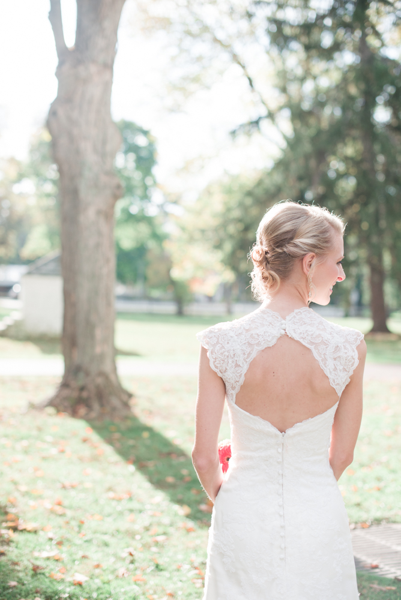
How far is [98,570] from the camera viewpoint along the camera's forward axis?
11.6 ft

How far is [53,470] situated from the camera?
18.0ft

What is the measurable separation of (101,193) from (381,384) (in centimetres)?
722

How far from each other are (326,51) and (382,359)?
31.7ft

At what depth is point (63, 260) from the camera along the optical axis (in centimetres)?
800

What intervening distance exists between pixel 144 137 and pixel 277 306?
1482 inches

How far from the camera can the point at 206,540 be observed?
413 cm

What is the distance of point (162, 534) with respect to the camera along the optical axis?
4.22 m

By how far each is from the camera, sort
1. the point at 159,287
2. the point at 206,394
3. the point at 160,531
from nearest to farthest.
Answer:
the point at 206,394
the point at 160,531
the point at 159,287

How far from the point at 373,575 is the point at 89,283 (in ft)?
18.2

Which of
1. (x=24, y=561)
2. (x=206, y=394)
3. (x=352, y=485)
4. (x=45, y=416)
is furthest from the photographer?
(x=45, y=416)

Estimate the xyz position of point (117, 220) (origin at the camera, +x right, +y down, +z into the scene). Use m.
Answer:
(-6.09, -5.87, 37.56)

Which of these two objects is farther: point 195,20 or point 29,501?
point 195,20

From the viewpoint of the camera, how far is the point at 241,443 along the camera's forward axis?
1.93 m

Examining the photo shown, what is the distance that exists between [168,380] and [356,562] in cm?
739

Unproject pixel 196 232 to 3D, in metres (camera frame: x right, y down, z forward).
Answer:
(-0.23, -3.92, 29.55)

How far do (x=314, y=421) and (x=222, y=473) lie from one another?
0.46 m

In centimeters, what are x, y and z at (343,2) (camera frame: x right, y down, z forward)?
(369, -768, 1312)

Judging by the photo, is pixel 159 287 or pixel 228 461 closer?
pixel 228 461

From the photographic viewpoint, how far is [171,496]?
16.5ft

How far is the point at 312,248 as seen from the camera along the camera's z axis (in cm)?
182

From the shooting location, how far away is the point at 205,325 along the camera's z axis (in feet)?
99.3

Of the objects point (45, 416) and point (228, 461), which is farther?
point (45, 416)
